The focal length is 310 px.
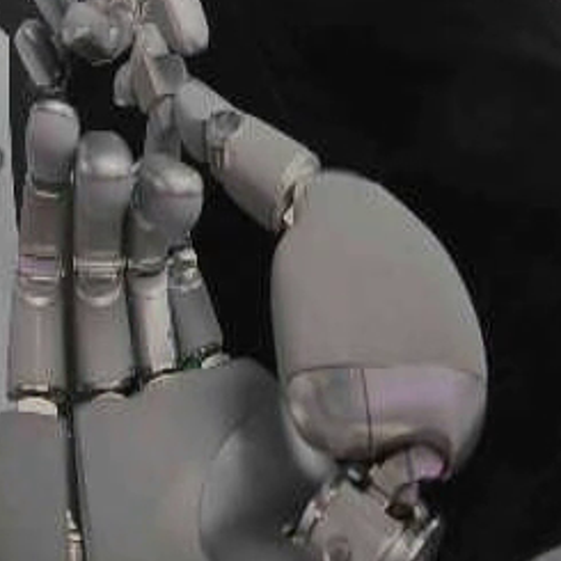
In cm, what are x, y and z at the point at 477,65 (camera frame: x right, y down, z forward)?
(49.1, -37.0, 58.6)

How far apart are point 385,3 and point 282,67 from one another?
34.2 cm

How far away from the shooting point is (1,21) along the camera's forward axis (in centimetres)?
19.1

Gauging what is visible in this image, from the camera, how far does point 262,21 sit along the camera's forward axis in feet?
2.089

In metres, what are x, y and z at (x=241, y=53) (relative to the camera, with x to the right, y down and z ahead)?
(-0.083, -0.423, 0.635)

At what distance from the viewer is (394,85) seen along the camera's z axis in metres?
0.642

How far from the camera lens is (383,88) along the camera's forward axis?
64.9 cm

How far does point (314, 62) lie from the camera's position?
2.143 ft

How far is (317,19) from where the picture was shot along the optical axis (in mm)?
650

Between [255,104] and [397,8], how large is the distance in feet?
1.517

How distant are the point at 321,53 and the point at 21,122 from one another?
2.127ft

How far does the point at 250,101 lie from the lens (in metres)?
0.642

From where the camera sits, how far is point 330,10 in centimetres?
65.2

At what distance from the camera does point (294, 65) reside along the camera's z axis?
64.9 cm

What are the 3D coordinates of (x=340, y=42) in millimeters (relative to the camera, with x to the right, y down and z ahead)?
(162, -454, 657)
